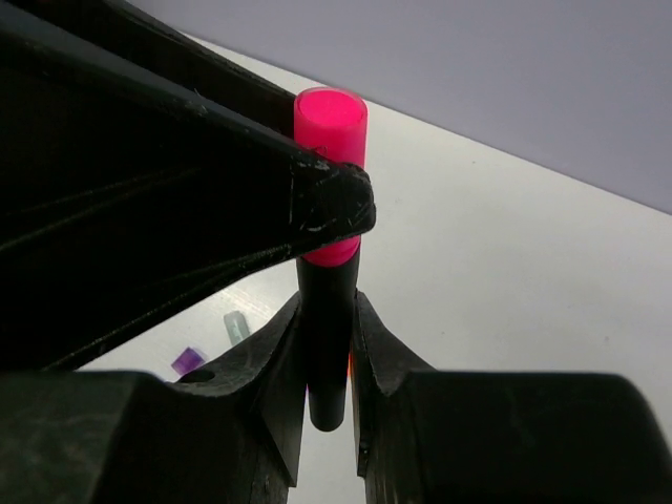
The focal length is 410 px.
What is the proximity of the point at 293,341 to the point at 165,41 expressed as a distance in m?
0.069

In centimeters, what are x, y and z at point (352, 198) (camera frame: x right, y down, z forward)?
(0.2, -1.0, 8.1)

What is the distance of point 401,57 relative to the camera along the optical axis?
21.88 inches

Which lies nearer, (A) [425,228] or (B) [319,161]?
(B) [319,161]

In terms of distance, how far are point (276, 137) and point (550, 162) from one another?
23.84 inches

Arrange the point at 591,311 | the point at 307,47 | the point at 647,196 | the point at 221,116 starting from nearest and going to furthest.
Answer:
1. the point at 221,116
2. the point at 591,311
3. the point at 647,196
4. the point at 307,47

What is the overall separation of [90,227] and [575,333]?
56.0 centimetres

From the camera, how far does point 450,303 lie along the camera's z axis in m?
0.530

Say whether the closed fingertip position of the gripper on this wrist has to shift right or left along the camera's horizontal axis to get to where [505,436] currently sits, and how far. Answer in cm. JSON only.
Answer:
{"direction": "right", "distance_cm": 1.8}

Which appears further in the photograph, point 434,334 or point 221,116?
point 434,334

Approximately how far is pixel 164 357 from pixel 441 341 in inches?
13.90

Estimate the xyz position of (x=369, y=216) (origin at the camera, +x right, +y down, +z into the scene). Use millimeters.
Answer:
(5, -7, 85)

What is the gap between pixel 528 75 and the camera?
0.483m

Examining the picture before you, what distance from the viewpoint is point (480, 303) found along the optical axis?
0.528 meters

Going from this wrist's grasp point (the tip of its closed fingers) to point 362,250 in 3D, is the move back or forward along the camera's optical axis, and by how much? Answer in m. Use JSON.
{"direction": "forward", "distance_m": 0.416}

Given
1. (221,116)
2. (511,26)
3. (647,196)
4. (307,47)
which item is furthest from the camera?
(307,47)

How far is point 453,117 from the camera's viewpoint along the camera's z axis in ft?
1.976

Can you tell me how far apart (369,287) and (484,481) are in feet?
1.697

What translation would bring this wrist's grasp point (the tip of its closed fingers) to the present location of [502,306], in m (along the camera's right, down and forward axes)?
(0.208, 0.053, 0.376)

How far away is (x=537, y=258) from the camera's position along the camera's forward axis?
1.790ft

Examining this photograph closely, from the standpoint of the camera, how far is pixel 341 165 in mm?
80

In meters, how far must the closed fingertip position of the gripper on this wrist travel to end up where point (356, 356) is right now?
0.062

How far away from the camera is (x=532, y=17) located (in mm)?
424

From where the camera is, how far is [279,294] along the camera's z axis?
54.9 centimetres

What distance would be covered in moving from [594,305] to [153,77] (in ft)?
1.909

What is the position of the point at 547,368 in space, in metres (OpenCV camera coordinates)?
(0.246, 0.142, 0.494)

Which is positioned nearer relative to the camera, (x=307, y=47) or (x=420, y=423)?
(x=420, y=423)
